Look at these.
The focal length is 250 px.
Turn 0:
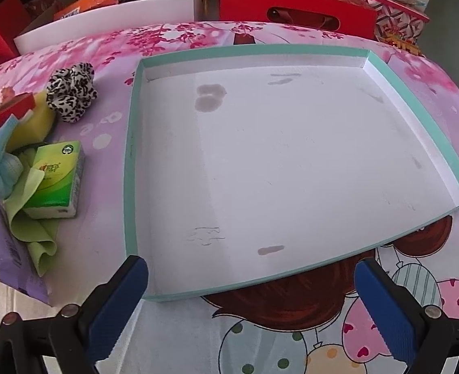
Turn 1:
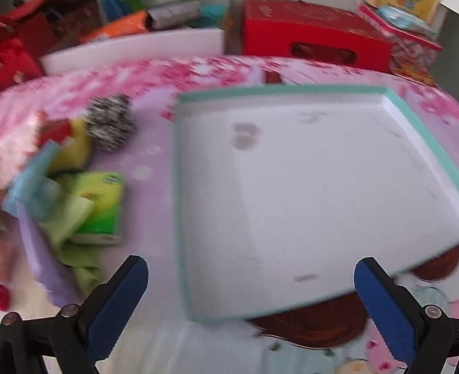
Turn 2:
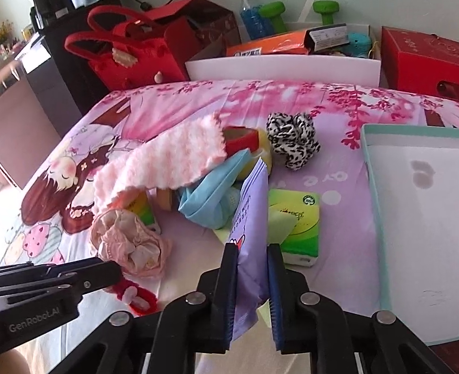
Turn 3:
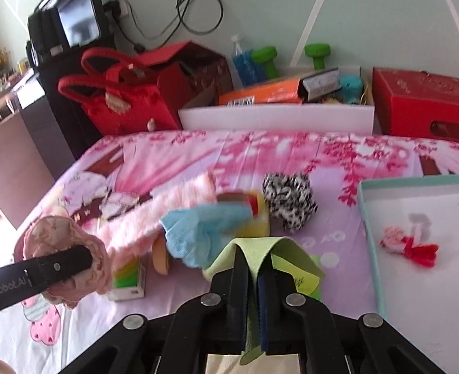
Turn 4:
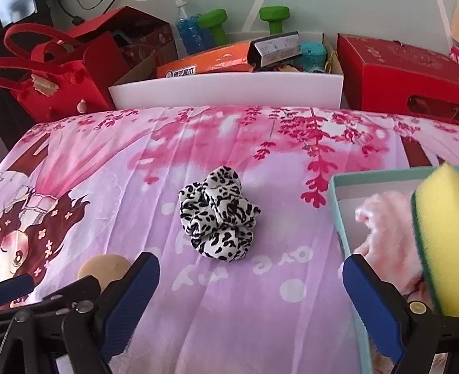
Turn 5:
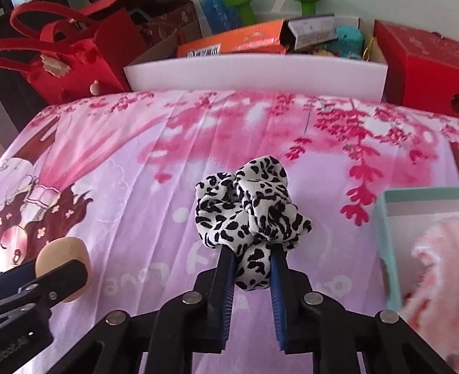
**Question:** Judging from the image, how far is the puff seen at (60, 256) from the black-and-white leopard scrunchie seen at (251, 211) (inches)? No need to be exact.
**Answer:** 5 inches

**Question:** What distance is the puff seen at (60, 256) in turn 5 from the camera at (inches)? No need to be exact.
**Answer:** 6 inches, roughly.

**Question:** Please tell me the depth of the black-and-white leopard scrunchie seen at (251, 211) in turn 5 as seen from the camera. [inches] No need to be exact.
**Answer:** Its depth is about 4 inches.

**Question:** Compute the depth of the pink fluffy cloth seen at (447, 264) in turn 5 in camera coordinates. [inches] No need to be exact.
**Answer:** 3 inches from the camera.

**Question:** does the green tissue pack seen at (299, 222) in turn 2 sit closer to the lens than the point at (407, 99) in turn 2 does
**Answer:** Yes.

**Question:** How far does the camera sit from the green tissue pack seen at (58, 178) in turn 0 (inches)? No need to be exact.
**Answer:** About 6 inches from the camera.

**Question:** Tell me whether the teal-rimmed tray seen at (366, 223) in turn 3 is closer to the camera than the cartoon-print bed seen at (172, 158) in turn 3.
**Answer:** Yes.

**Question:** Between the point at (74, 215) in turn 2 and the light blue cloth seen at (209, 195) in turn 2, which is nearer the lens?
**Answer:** Pretty sure it's the light blue cloth seen at (209, 195) in turn 2.

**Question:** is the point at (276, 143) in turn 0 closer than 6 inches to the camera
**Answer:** No.

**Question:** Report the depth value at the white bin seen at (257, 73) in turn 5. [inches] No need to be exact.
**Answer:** Around 12 inches.

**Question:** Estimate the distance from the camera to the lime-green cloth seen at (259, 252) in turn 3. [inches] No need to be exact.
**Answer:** Roughly 4 inches.

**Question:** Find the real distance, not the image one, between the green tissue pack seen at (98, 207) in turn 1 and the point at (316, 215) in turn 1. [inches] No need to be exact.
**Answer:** The distance is about 7 inches.

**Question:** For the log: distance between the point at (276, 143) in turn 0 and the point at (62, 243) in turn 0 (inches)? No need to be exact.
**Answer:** approx 8 inches

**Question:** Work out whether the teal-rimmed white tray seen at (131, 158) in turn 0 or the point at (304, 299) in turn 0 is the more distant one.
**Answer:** The teal-rimmed white tray seen at (131, 158) in turn 0 is further.

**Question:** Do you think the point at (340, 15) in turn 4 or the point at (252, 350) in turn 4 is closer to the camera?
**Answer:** The nearer one is the point at (252, 350) in turn 4.

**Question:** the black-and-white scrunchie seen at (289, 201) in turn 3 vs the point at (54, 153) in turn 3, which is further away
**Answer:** My answer is the point at (54, 153) in turn 3.

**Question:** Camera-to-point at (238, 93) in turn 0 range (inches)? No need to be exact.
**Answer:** Depth: 9 inches.

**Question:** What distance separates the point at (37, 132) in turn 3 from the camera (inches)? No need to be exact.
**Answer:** Roughly 26 inches from the viewpoint.

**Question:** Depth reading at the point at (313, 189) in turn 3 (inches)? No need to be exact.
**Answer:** Maybe 12 inches.

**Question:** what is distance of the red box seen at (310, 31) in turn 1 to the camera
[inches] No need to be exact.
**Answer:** Looks like 16 inches.

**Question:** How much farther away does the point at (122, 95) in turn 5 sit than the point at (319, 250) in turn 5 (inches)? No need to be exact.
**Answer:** The point at (122, 95) in turn 5 sits 8 inches further back.

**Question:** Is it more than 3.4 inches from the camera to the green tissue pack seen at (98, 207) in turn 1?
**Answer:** Yes.

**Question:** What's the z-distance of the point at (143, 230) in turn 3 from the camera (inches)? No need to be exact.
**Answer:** 8 inches, roughly.

